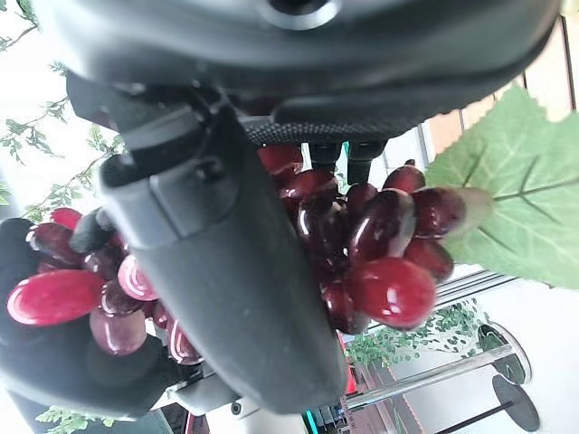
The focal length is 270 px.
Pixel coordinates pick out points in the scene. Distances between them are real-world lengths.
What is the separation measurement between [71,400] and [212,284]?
11.3cm

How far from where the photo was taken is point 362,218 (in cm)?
9.2

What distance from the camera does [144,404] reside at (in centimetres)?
13.9

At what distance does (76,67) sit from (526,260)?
0.522 feet

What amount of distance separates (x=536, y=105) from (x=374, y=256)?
8.6cm

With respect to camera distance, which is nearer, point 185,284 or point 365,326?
point 185,284

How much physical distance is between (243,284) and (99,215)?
0.419 ft

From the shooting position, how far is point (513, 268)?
11.9 centimetres

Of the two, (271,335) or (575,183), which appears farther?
(575,183)

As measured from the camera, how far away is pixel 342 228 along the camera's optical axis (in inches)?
3.77

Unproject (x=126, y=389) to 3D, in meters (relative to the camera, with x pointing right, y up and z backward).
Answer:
(-0.080, -0.082, -0.134)

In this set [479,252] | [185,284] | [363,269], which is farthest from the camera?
[479,252]

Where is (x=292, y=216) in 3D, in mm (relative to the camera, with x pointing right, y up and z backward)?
(1, 3, -97)

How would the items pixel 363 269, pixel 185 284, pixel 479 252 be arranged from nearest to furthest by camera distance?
pixel 185 284 → pixel 363 269 → pixel 479 252

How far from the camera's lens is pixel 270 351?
7.2 cm

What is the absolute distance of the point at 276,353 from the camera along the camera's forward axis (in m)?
0.073

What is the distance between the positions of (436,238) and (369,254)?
1.11 inches

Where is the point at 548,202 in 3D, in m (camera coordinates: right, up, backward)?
(0.100, 0.008, -0.104)

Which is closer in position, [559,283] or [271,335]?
[271,335]

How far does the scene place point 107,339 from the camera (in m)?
0.122

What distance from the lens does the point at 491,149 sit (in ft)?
0.363

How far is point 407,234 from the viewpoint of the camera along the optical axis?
9.5cm

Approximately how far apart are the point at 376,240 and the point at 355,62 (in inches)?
2.27
